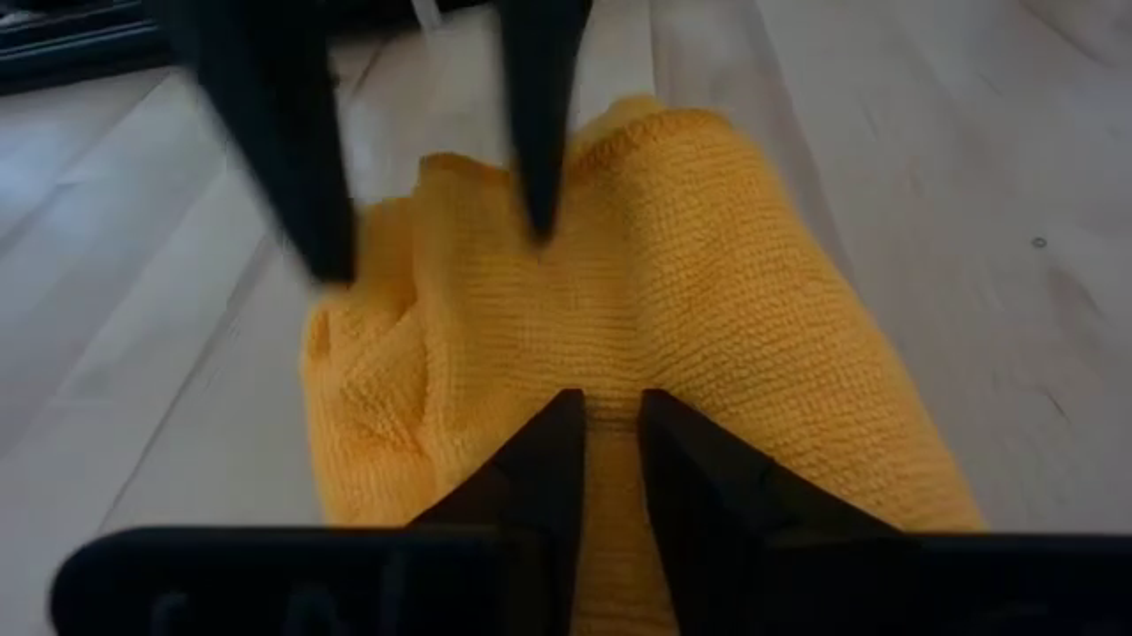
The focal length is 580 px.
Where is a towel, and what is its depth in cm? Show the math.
Position in the image: (681, 297)
Opposite edges: (316, 475), (852, 290)
Span in the image = √((852 − 316)² + (475 − 290)²) = 567 px
True span ≈ 11.0 cm
Depth = focal length × true span ÷ span in the image = 580 × 11.0 ÷ 567 = 11.3 cm
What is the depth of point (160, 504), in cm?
13.0
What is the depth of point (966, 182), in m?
0.15
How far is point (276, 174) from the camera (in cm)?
9.6
